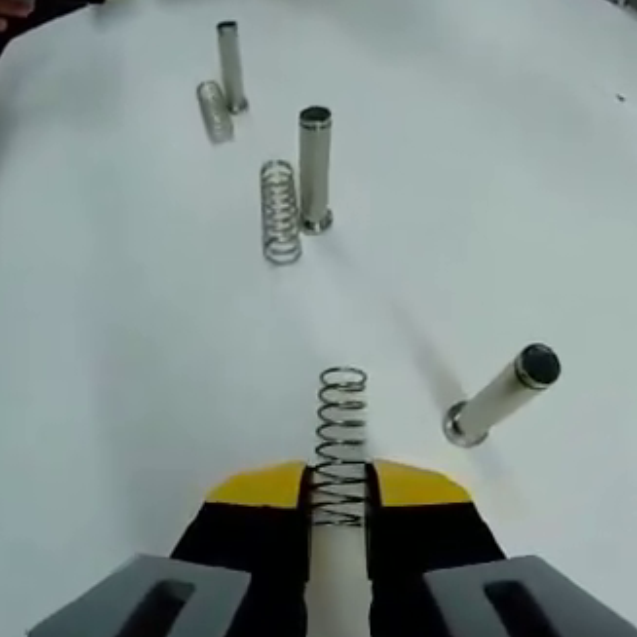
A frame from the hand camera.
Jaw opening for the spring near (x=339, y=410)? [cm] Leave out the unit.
1.6
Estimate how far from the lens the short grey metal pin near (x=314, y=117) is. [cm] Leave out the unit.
14.1
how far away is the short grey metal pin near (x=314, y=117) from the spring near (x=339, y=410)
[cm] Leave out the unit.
10.4
